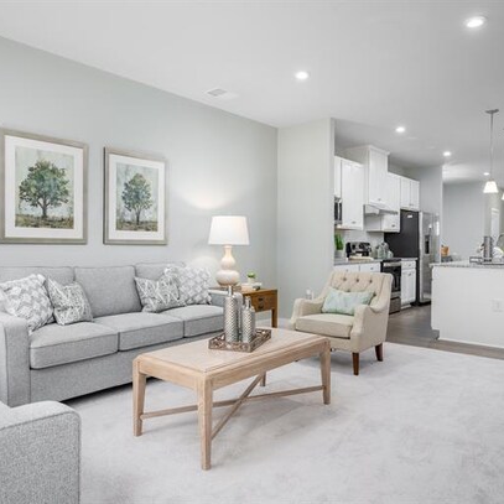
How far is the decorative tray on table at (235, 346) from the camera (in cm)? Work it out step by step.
Edges: (208, 346), (270, 338)
True size ≈ 37.9 cm
Apparent size = √((270 − 208)² + (346 − 338)²) = 63 px
Focal length ≈ 440 px
Distance from the camera = focal length × true size ÷ apparent size = 440 × 37.9 ÷ 63 = 264.7 cm
